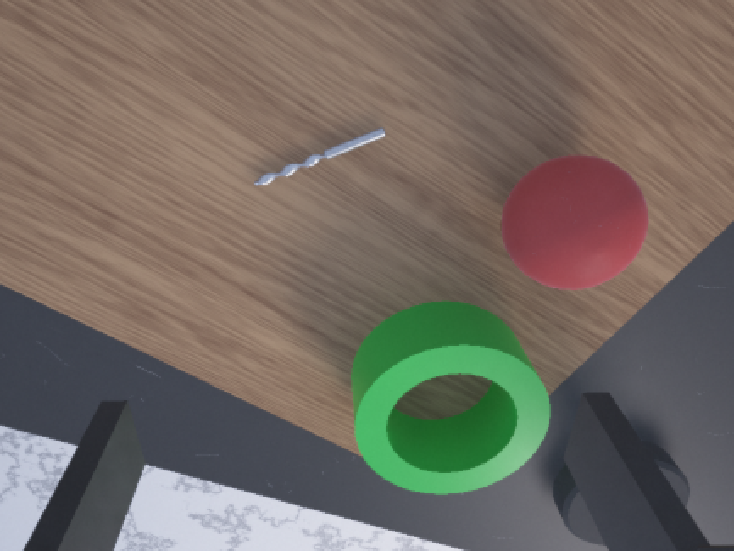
Can you tell how much farther the camera is from the surface at (726,170) than from the ball @ (575,222)? Tell me briefly. Answer: The surface at (726,170) is 2.4 inches farther back.
Estimate depth: the surface at (336,150). Tell me briefly. Answer: It's about 11.1 inches away.
Which is more close to camera, the surface at (94,95) or the surface at (433,314)? Tell me briefly. Answer: Looks like the surface at (94,95).
What's the camera's distance to the surface at (426,153)? Tell me briefly. Answer: 11.5 inches.
So which is further, the surface at (105,239) or the surface at (144,528)? Tell me briefly. Answer: The surface at (144,528) is the farther one.
